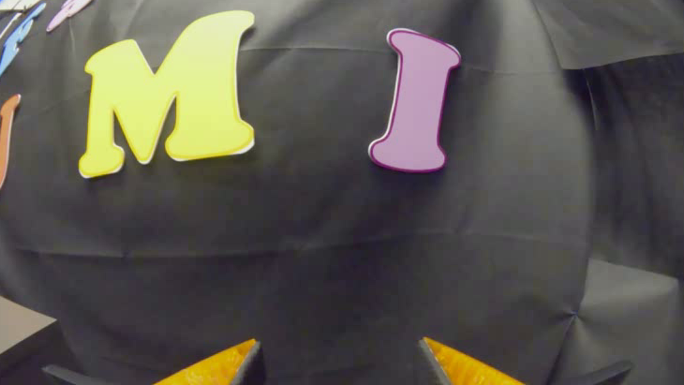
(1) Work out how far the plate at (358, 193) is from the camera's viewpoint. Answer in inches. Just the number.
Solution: not visible
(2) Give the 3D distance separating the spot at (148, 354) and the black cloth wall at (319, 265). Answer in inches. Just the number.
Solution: 18.4
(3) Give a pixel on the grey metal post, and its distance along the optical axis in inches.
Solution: can't see any grey metal post
